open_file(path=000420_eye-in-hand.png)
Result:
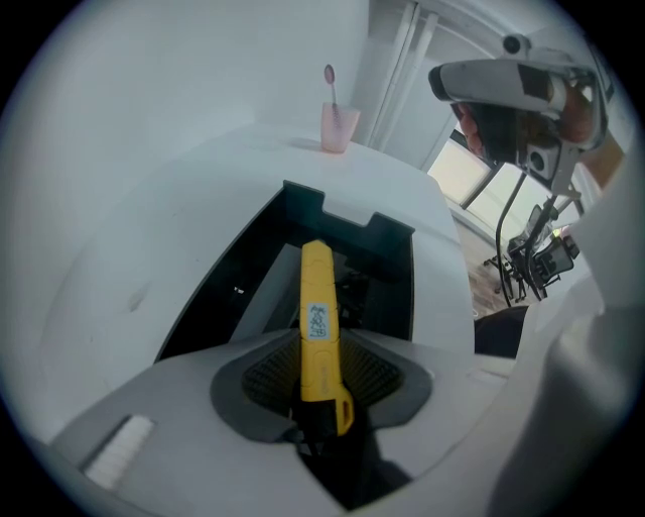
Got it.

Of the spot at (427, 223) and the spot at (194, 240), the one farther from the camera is the spot at (427, 223).
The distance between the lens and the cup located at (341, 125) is 244 millimetres.
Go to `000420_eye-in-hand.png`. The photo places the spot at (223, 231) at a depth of 147 millimetres.
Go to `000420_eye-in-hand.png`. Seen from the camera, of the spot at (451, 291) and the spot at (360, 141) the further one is the spot at (360, 141).
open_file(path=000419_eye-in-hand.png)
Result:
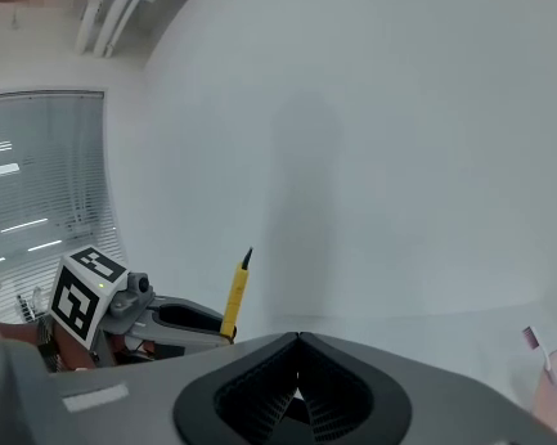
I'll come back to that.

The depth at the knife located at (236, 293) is 188 millimetres.
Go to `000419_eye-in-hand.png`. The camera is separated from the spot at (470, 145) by 273 millimetres.
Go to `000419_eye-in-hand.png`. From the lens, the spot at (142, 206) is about 984 millimetres away.
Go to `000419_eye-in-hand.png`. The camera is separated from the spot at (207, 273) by 800 millimetres.
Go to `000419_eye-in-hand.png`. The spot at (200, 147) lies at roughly 711 millimetres from the camera.
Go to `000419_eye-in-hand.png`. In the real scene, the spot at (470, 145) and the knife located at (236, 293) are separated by 491 millimetres, point to point.
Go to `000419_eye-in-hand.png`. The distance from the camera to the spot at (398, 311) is 421 millimetres.
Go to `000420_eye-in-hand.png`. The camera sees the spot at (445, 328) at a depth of 131 millimetres.
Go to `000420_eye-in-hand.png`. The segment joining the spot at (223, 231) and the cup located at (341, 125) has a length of 290 millimetres.
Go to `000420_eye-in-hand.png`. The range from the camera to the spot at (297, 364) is 91 millimetres.
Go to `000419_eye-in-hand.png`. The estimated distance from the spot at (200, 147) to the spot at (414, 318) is 894 millimetres.
